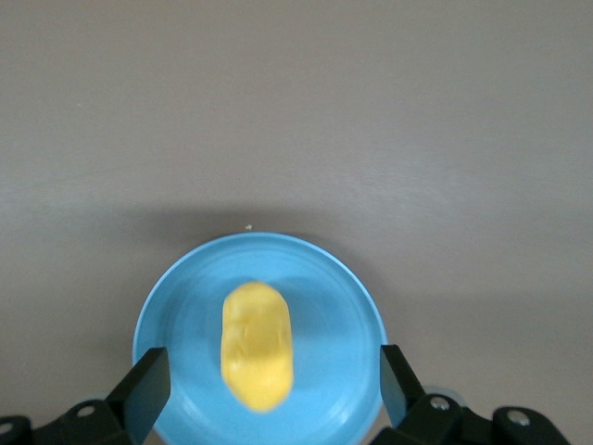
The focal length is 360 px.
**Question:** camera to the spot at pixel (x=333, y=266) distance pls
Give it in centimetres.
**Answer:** 28.0

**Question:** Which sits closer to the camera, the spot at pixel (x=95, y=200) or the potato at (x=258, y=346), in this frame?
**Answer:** potato at (x=258, y=346)

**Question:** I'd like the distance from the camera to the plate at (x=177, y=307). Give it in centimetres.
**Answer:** 28.6

